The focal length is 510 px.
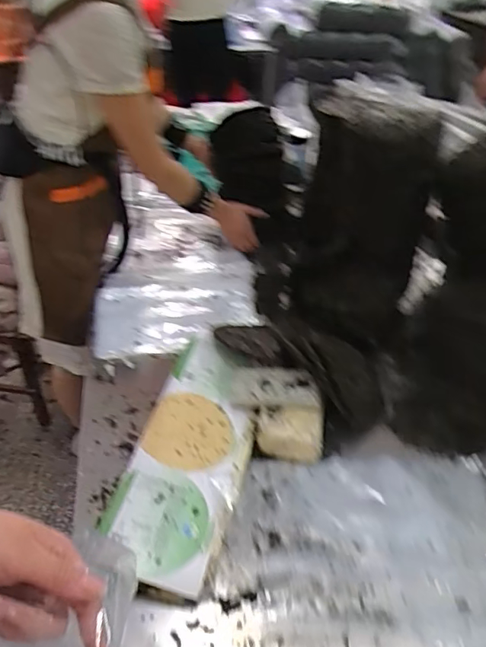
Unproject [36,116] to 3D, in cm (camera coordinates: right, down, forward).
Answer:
(-41.2, -41.3, 100.5)

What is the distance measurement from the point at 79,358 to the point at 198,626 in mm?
791

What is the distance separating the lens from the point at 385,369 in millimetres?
1047

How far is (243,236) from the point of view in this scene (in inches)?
52.56

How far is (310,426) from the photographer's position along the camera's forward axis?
2.795ft

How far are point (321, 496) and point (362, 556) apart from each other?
0.12 metres

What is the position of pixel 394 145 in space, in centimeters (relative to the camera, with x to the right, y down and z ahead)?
(31.2, -36.5, 103.5)

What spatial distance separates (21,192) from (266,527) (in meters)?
0.85

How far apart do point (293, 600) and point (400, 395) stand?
0.45m

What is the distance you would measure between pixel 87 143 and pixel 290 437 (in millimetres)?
711

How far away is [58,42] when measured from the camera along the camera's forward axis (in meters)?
0.90

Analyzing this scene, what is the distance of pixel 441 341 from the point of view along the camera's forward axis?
1.05 metres

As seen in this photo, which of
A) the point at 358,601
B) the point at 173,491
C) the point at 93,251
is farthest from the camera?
the point at 93,251

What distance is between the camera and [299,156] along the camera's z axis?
1.70 metres

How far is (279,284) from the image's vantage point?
1244 millimetres

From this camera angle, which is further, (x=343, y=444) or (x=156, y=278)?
(x=156, y=278)

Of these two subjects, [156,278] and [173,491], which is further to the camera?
[156,278]

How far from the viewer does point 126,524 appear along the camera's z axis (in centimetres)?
69.7

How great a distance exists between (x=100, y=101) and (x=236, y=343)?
1.730 ft

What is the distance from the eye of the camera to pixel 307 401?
34.63 inches

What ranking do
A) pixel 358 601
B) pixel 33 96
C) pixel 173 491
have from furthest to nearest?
pixel 33 96 > pixel 173 491 > pixel 358 601

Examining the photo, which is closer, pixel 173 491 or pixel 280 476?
pixel 173 491

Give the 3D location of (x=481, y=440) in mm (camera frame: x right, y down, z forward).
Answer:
(418, 205, 886)
